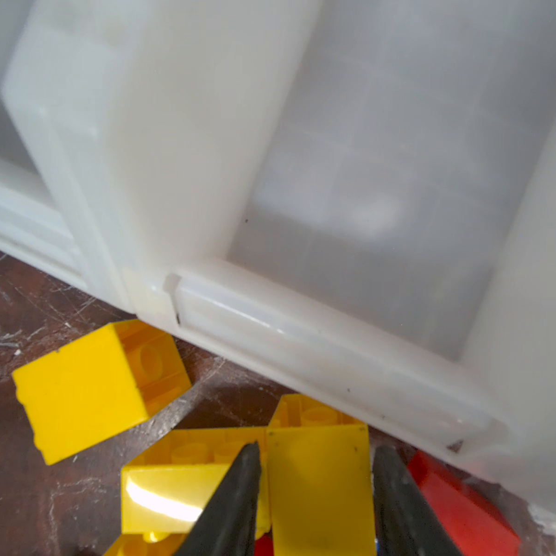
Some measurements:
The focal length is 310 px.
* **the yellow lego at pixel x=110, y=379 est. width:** 31 millimeters
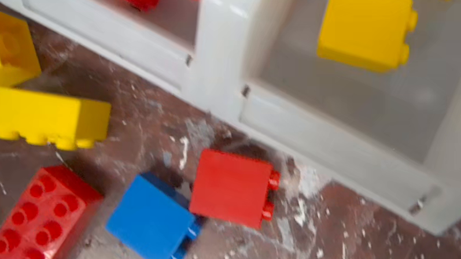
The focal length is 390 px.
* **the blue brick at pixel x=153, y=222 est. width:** 40 millimeters
